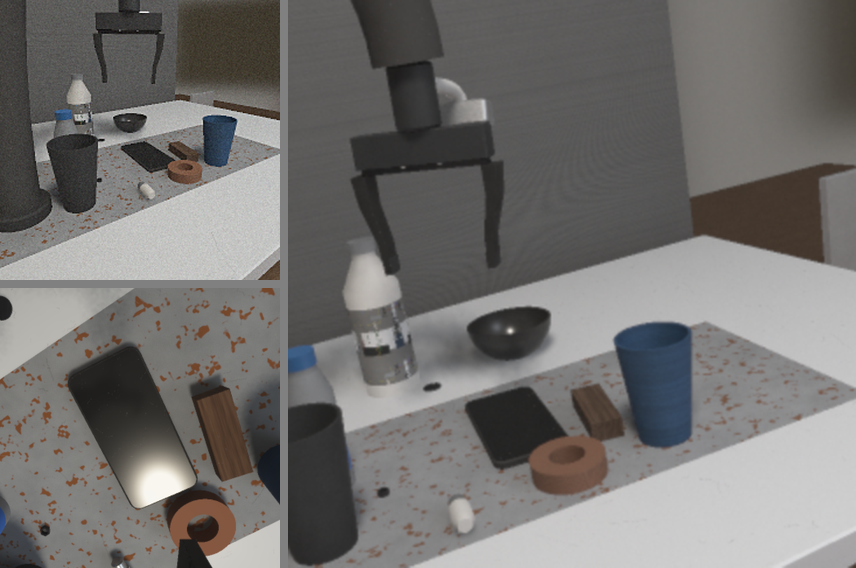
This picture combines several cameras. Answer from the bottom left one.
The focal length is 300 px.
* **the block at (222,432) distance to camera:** 28.5 centimeters
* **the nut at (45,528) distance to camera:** 31.3 centimeters
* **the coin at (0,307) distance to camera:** 25.6 centimeters
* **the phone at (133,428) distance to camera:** 28.9 centimeters
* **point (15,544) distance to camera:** 32.2 centimeters
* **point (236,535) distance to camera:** 33.9 centimeters
